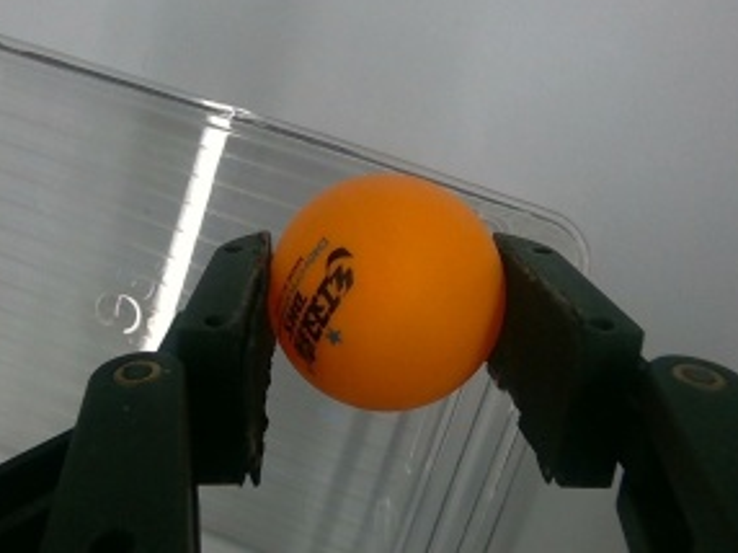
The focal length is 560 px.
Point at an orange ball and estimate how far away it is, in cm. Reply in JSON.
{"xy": [388, 275], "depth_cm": 7.4}
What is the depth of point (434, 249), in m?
0.078
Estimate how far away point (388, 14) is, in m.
0.192
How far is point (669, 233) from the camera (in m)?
0.187
